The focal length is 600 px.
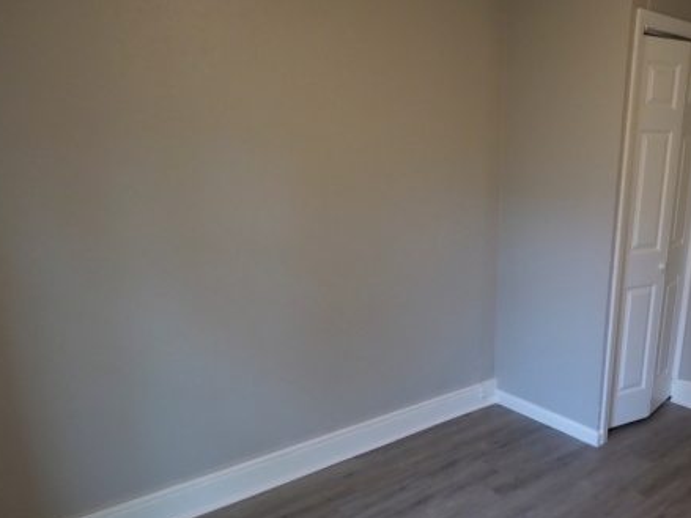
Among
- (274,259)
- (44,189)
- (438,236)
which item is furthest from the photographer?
(438,236)

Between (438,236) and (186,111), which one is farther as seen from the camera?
(438,236)

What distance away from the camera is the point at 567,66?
9.74 feet

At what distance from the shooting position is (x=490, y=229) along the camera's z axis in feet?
11.3

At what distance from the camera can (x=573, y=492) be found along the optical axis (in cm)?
264

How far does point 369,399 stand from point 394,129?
4.51 feet

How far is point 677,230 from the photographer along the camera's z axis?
3199 mm

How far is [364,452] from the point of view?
3.14m

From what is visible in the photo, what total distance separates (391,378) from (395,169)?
1.10 m

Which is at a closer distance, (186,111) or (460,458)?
(186,111)

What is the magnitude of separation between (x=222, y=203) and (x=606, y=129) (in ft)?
5.92

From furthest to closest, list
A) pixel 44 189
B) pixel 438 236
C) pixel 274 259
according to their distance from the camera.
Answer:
pixel 438 236
pixel 274 259
pixel 44 189

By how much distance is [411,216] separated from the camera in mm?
3121

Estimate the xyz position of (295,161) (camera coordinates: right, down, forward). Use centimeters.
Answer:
(-19, -41, 274)

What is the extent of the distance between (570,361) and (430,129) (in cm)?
145

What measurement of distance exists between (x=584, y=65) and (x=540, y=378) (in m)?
1.70

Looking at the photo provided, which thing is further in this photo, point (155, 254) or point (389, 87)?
point (389, 87)

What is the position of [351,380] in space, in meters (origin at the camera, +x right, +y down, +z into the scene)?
(0.05, 0.62, 3.06)

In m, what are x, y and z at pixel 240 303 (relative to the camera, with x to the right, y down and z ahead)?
(-0.43, 0.20, 2.69)

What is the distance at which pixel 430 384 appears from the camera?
3.37 m

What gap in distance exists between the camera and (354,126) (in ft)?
9.44

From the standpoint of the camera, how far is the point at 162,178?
248 cm

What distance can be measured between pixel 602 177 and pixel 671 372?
1490mm
